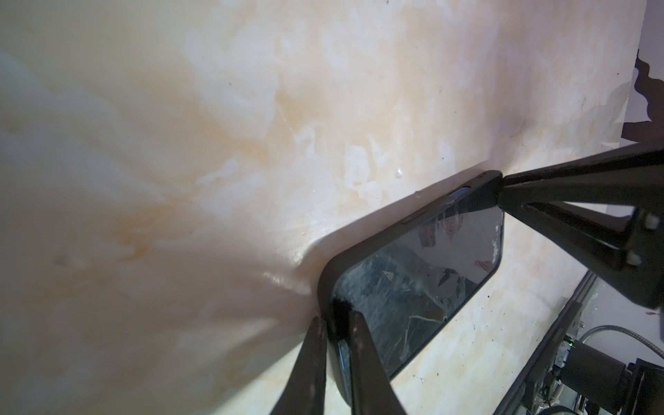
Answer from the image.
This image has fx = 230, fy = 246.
the spot at (x=359, y=365) depth (from camera) - 3 inches.
Euclidean the spot at (x=507, y=151)–the spot at (x=392, y=64) - 5 inches.
the spot at (x=359, y=365) to the spot at (x=475, y=136) straight line - 5 inches.
depth at the spot at (x=589, y=171) - 5 inches.
estimated depth of the spot at (x=475, y=136) - 6 inches.
depth of the spot at (x=507, y=151) - 7 inches.
the spot at (x=392, y=64) observed depth - 4 inches.
measured depth of the spot at (x=221, y=252) - 3 inches.
